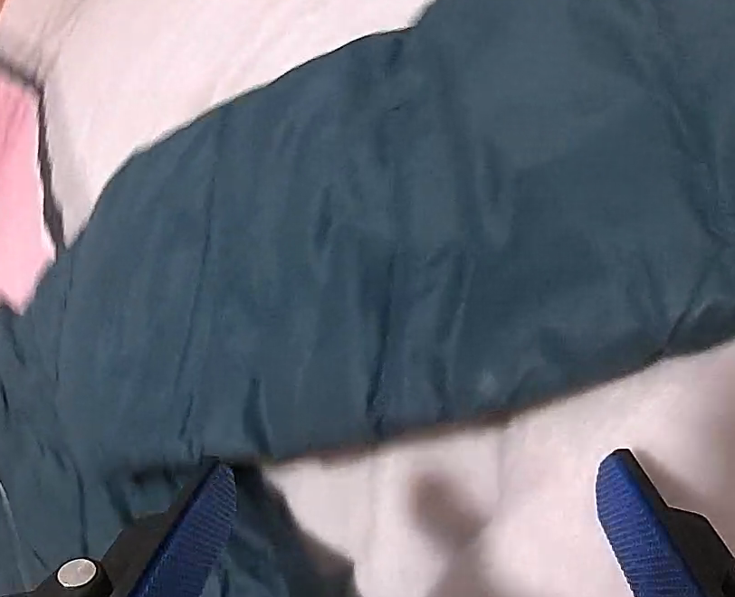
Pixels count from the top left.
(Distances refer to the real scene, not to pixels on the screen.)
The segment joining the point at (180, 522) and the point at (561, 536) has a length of 3.5 inches.
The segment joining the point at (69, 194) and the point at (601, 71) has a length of 19.3 inches.
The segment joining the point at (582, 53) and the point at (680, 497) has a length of 5.0 inches.
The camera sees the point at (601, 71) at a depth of 5.7 inches.
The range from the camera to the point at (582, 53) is 5.9 inches.
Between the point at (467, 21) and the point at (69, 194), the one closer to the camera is the point at (467, 21).
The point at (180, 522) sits 3.5 inches from the camera.
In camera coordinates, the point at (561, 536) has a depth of 4.7 inches.
